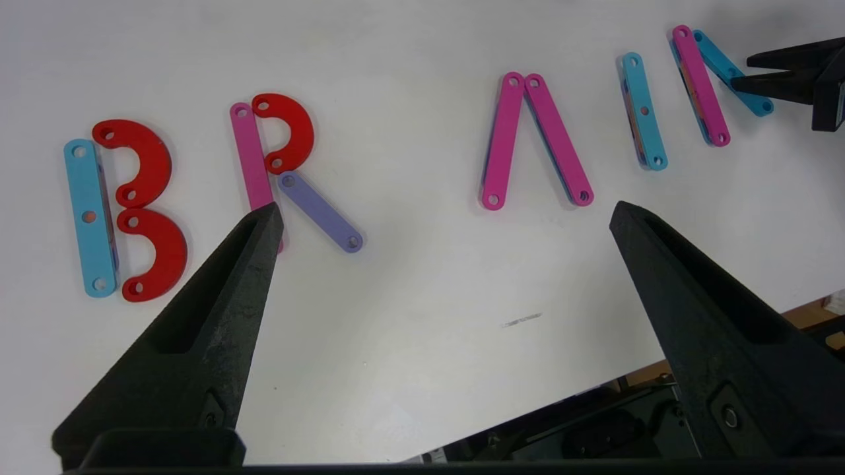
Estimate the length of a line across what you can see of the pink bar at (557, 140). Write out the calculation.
Physical span: about 13.2 cm
Edge pixels: (529, 74), (586, 205)
Span in the image = sqrt((586 - 529)^2 + (205 - 74)^2) = 143 px
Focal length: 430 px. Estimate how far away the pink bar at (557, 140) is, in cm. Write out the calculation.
Depth = focal length * physical span / span in the image = 430 * 13.2 / 143 = 39.7 cm
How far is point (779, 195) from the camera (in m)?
0.430
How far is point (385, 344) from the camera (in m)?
0.343
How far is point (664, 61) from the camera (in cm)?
43.3
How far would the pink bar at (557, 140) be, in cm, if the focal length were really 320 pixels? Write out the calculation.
Depth = focal length * physical span / span in the image = 320 * 13.2 / 143 = 29.5 cm
